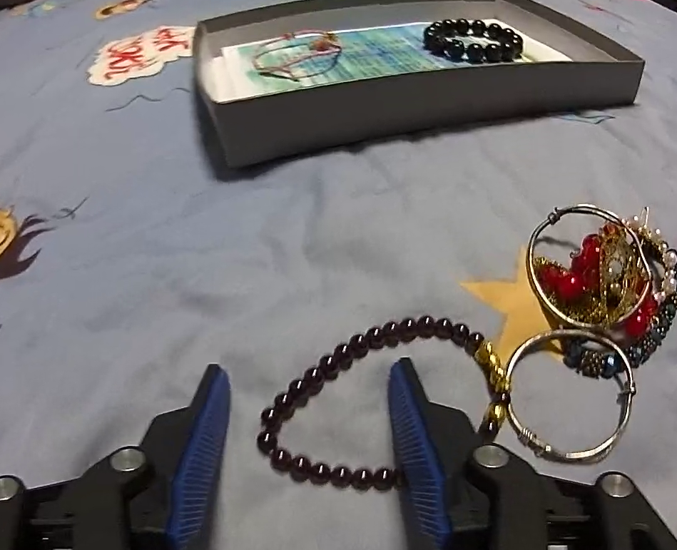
> What is the depth value of the grey box near (x=426, y=120)? [cm]
21.7 cm
> What is the depth value of the blue cartoon-print cover near (x=98, y=295)? [cm]
13.9 cm
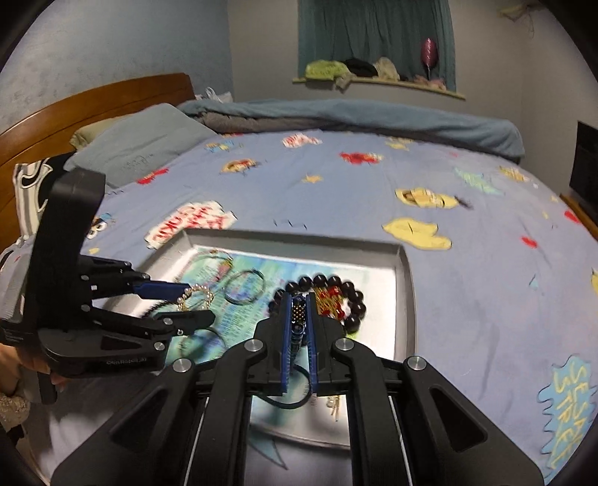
> What is the depth value of the spot at pixel (x=445, y=154)? [cm]
62.9 cm
> What is the depth value of the tray near (x=405, y=299)? [cm]
17.9 cm
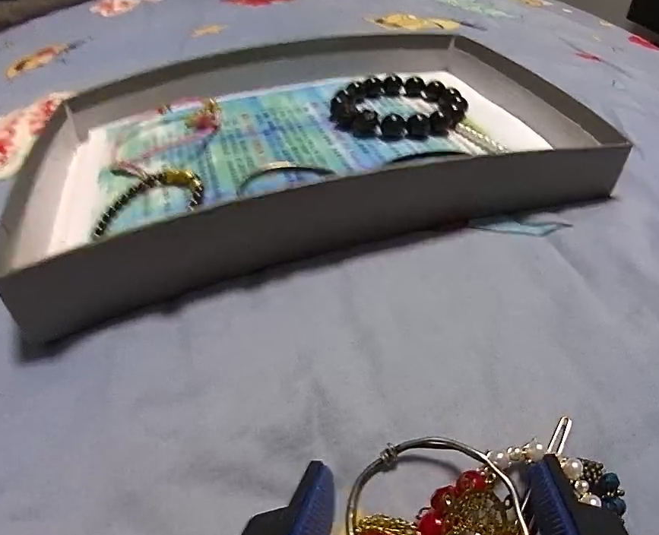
> What is the depth value of the grey tray near (x=308, y=217)? [cm]
17.0 cm
> What is the depth value of the spot at pixel (x=628, y=23)? [cm]
138.3 cm
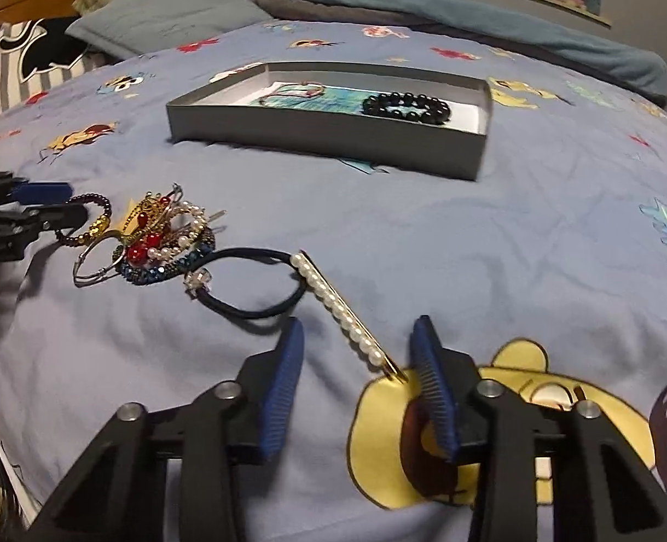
> What is the depth value of the grey box near (x=316, y=135)? [cm]
23.5 cm
> What is the depth value of the pearl hair clip near (x=341, y=313)? [cm]
12.8 cm
